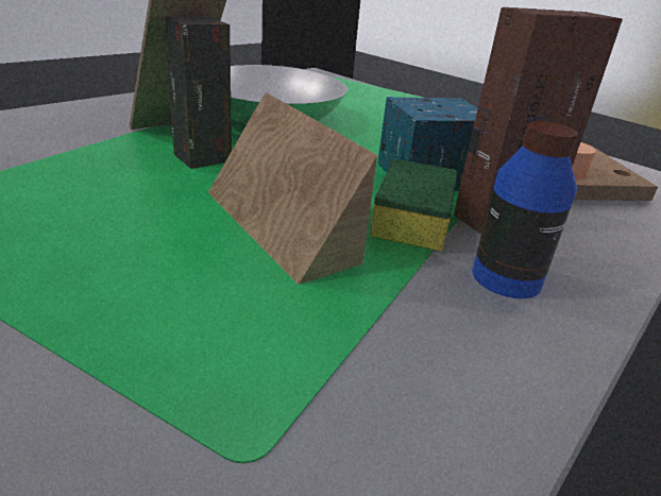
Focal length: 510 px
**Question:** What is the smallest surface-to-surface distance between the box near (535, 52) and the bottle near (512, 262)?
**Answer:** 1.4 inches.

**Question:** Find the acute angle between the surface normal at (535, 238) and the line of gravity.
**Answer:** 90 deg.

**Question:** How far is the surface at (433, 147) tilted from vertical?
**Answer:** 0 deg.

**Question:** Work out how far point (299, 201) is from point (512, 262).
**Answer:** 6.0 inches.

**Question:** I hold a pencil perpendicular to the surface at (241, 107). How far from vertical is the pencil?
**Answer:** 59 deg.

